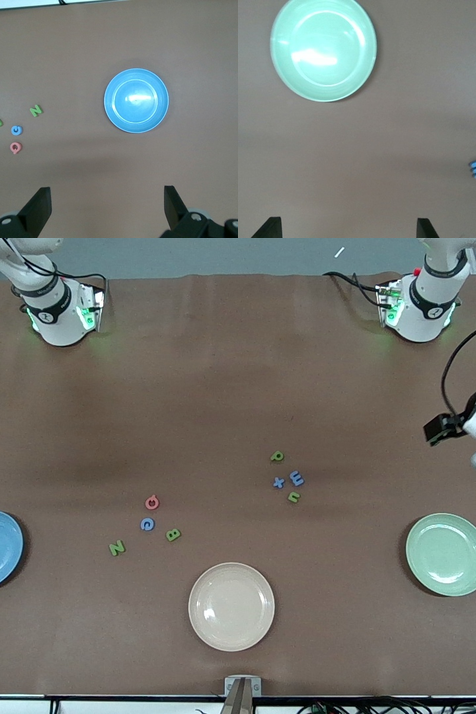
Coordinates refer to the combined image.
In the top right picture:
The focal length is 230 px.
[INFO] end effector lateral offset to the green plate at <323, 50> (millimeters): left: 69
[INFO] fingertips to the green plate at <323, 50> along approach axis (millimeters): 305
